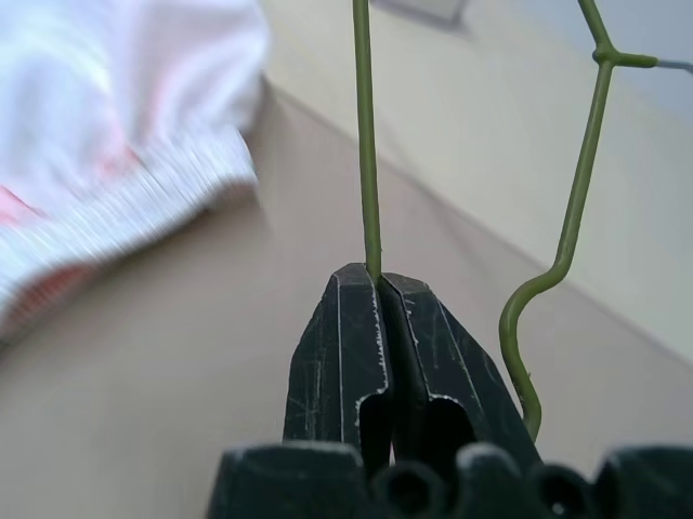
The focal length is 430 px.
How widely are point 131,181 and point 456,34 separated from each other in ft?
1.220

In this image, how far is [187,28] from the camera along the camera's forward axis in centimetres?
21.1

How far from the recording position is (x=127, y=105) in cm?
18.9

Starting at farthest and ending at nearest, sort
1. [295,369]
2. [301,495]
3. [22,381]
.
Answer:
1. [22,381]
2. [295,369]
3. [301,495]

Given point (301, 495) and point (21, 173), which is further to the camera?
point (21, 173)

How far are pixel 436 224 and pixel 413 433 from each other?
0.217 meters

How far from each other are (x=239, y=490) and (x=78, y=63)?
0.696 ft

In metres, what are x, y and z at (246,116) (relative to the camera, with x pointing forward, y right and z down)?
(0.219, -0.048, -0.073)

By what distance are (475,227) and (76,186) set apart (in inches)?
8.86

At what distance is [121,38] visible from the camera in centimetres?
19.8

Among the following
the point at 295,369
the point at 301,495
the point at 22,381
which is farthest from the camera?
the point at 22,381

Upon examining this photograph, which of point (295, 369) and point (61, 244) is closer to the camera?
point (295, 369)

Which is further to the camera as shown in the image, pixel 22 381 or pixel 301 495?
pixel 22 381

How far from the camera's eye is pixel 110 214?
0.174 metres

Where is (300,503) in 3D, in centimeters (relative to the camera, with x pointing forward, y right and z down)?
(4.6, -0.4, 2.6)

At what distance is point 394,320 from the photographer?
0.243ft

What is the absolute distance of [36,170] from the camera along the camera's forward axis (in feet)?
0.547

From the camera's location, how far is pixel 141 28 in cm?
20.1

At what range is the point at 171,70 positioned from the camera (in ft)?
0.672

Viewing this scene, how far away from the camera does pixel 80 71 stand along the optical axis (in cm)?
18.9

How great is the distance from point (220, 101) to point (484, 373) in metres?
0.190

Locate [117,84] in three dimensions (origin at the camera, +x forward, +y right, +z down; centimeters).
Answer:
(19.1, -10.0, -7.9)

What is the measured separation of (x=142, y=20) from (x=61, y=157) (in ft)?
0.264
